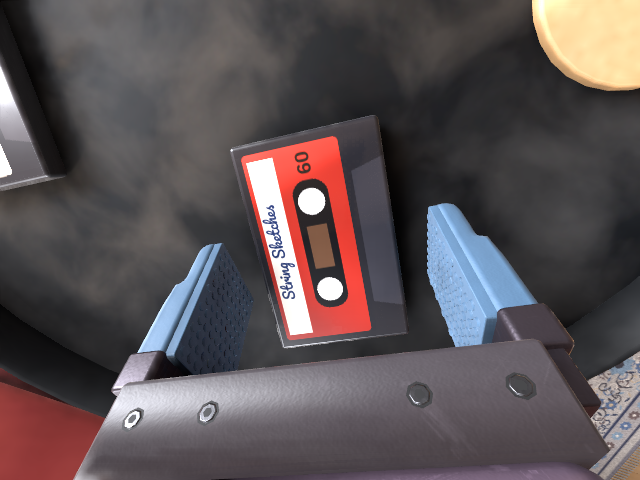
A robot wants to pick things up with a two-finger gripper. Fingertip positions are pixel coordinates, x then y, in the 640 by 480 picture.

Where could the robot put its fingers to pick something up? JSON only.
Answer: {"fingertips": [[240, 255], [418, 224]]}

